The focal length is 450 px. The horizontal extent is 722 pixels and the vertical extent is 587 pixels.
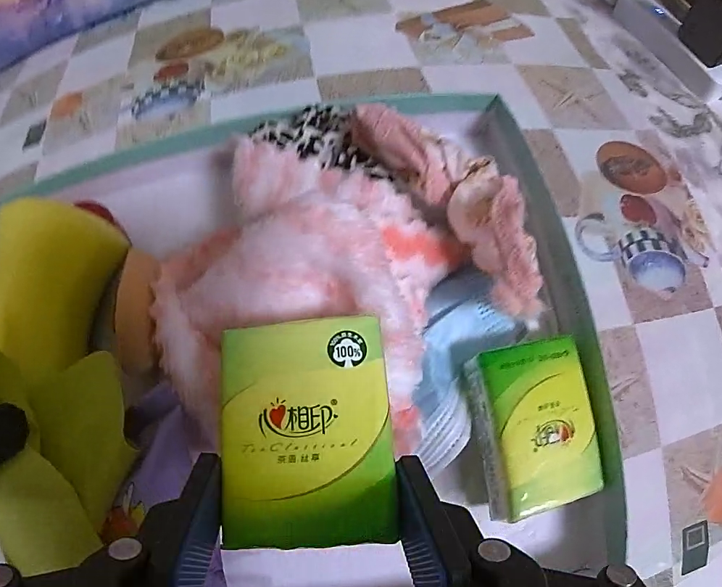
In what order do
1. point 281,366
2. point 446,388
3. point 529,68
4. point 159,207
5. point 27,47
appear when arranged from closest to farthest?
1. point 281,366
2. point 446,388
3. point 159,207
4. point 529,68
5. point 27,47

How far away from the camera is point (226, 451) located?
107 millimetres

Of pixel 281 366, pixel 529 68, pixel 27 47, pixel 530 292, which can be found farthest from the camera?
pixel 27 47

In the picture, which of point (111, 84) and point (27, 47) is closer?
point (111, 84)

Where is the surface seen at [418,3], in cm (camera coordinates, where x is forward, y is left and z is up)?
(28.9, -5.1, 22.3)

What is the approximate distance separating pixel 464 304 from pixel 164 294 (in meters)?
0.116

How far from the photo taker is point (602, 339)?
0.633 ft

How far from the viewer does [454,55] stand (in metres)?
0.266

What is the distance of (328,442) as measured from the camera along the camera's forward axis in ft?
0.359

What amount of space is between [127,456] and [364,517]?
91 millimetres

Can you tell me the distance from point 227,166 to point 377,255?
0.441 ft

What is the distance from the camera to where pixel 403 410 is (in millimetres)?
142

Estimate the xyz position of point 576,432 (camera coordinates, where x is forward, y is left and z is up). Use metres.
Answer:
(0.151, -0.084, -0.050)

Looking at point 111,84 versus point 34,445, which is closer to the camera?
point 34,445

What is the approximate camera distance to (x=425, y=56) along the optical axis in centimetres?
26.5

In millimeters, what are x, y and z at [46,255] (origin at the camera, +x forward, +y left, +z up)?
(159, 135, 21)

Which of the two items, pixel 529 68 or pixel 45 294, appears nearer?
pixel 45 294

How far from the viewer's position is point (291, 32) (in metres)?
0.277

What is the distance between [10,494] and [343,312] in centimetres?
14.7

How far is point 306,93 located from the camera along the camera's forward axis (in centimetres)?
25.2

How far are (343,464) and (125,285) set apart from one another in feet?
0.342

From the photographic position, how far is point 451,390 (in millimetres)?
165

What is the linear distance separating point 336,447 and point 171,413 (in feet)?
0.233
